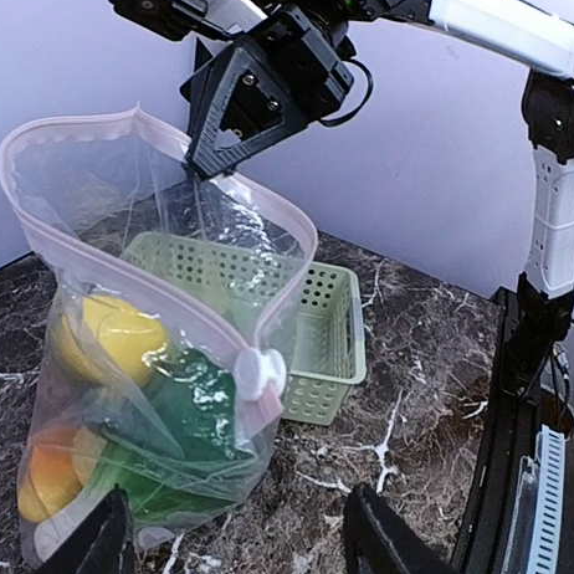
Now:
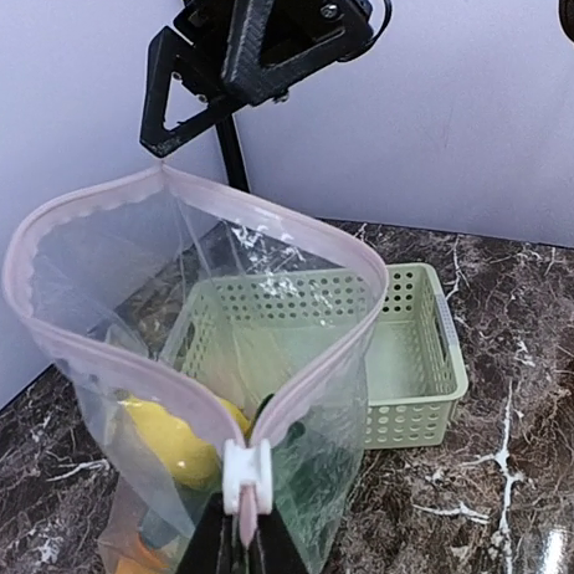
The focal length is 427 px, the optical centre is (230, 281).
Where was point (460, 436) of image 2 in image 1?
[347, 424]
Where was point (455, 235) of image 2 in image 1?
[381, 257]
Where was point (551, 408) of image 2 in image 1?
[432, 421]
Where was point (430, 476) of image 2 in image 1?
[315, 450]
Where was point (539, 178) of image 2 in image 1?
[472, 229]
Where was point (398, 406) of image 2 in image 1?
[300, 378]
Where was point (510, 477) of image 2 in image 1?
[385, 468]
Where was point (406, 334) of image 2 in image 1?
[317, 328]
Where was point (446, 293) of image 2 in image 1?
[362, 302]
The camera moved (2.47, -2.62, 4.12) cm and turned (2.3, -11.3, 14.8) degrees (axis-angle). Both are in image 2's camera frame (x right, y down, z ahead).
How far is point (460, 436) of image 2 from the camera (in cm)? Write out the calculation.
Match in image 1: (347, 424)
Lens distortion: too large to triangulate
Depth ≈ 35.4 cm
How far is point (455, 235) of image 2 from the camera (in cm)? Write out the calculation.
Match in image 1: (381, 257)
Lens distortion: too large to triangulate
Depth ≈ 64.6 cm
